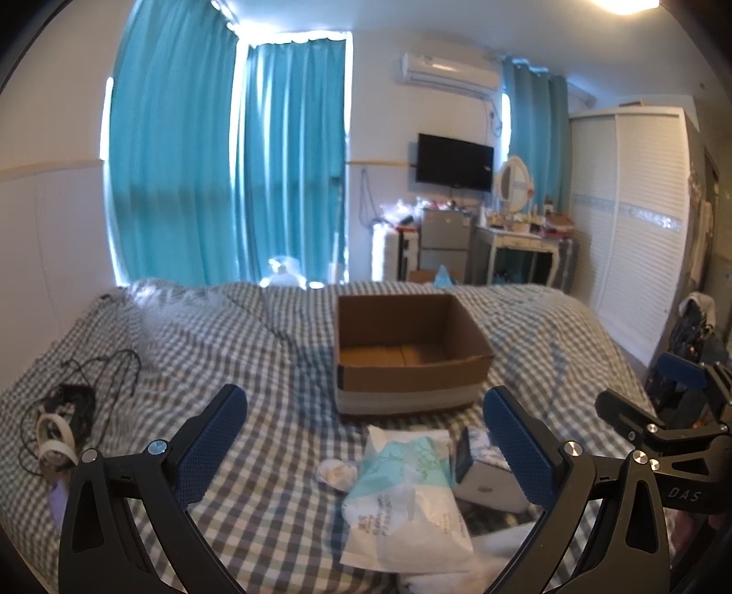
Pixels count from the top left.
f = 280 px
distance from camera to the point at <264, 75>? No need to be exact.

1.7 m

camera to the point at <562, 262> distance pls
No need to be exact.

2.1 m

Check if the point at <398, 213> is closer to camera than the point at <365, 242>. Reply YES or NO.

YES

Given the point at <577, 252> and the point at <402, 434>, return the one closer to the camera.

the point at <402, 434>

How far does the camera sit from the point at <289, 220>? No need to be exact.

2.3 m

